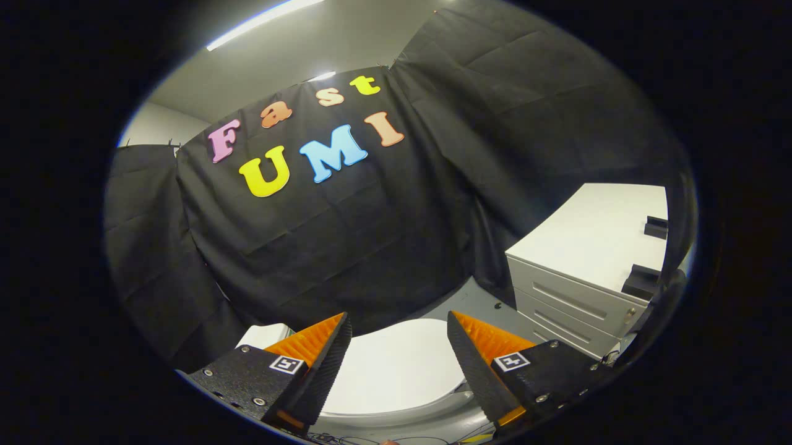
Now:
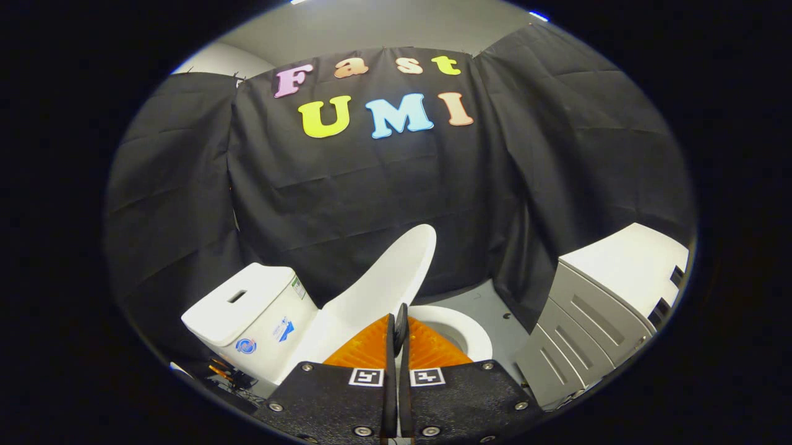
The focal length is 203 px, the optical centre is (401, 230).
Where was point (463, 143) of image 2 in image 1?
[401, 160]
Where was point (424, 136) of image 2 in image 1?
[363, 166]
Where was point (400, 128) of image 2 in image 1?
[337, 166]
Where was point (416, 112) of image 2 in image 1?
[347, 144]
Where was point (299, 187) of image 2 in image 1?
[265, 247]
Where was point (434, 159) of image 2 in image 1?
[378, 185]
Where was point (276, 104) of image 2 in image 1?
[217, 169]
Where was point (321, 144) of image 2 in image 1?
[271, 202]
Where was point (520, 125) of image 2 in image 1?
[445, 127]
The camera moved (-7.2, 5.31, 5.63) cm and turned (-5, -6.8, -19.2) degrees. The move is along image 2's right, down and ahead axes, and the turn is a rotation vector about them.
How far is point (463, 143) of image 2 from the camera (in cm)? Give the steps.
In image 1: (401, 160)
Lens distortion: too large to triangulate
Depth by eye ~ 106.4 cm
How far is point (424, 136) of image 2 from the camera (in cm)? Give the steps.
In image 1: (363, 166)
Lens distortion: too large to triangulate
Depth by eye ~ 104.6 cm
